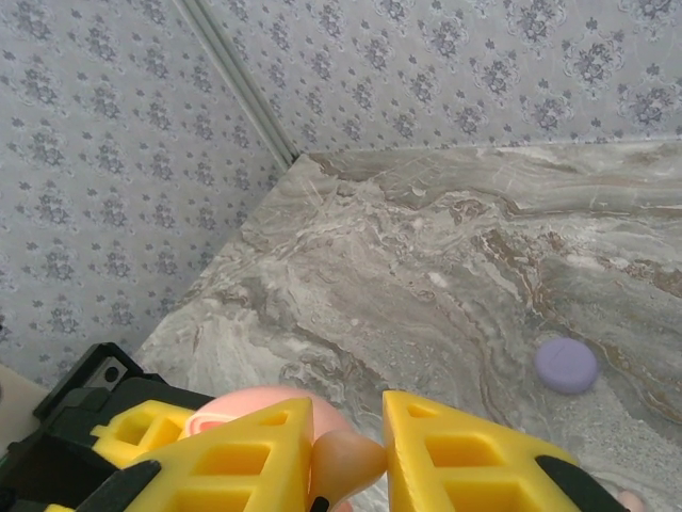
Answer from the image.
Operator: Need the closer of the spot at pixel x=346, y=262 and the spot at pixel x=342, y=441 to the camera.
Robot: spot at pixel x=342, y=441
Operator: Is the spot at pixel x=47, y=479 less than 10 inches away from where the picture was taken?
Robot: yes
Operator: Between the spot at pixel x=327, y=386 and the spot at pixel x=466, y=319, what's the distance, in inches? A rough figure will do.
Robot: 7
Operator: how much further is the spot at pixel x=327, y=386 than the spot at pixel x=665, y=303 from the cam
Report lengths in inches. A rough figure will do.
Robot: 4
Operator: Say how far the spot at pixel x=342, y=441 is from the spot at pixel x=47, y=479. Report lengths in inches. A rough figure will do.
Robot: 4
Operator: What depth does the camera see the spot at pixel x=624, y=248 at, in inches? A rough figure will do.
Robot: 17
